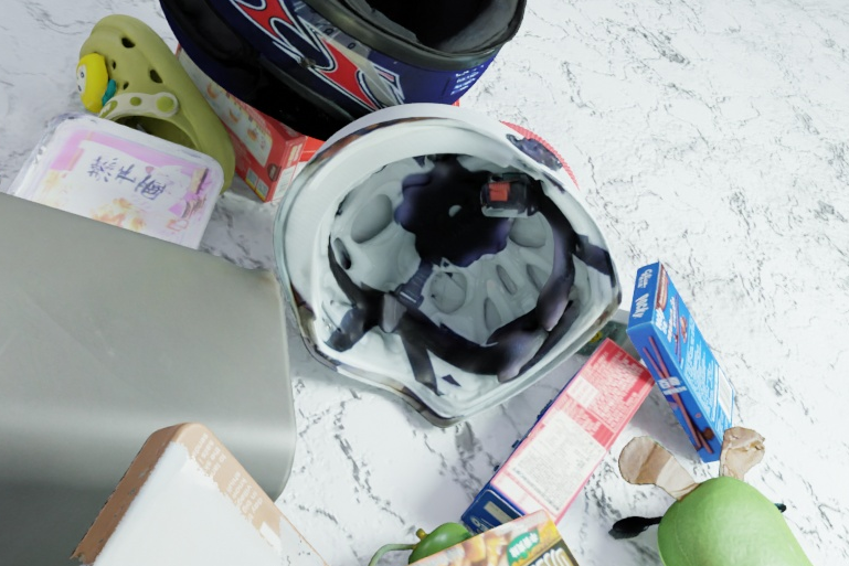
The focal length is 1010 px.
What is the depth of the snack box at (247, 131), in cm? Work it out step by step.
Opposite edges: (176, 49), (321, 146)
Actual span across the view ≈ 15.2 cm
Span in the image = √((321 − 176)² + (146 − 49)²) = 174 px
Depth = focal length × actual span ÷ span in the image = 1010 × 15.2 ÷ 174 = 88.2 cm
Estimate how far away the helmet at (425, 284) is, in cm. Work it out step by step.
Opposite edges: (352, 122), (511, 399)
Actual span across the view ≈ 24.2 cm
Span in the image = √((511 − 352)² + (399 − 122)²) = 319 px
Depth = focal length × actual span ÷ span in the image = 1010 × 24.2 ÷ 319 = 76.6 cm
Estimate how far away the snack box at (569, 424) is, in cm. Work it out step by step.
Opposite edges: (622, 348), (477, 532)
Actual span across the view ≈ 18.0 cm
Span in the image = √((622 − 477)² + (532 − 348)²) = 234 px
Depth = focal length × actual span ÷ span in the image = 1010 × 18.0 ÷ 234 = 77.7 cm
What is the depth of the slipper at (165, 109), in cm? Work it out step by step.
Opposite edges: (77, 64), (235, 156)
Actual span across the view ≈ 15.1 cm
Span in the image = √((235 − 77)² + (156 − 64)²) = 183 px
Depth = focal length × actual span ÷ span in the image = 1010 × 15.1 ÷ 183 = 83.3 cm
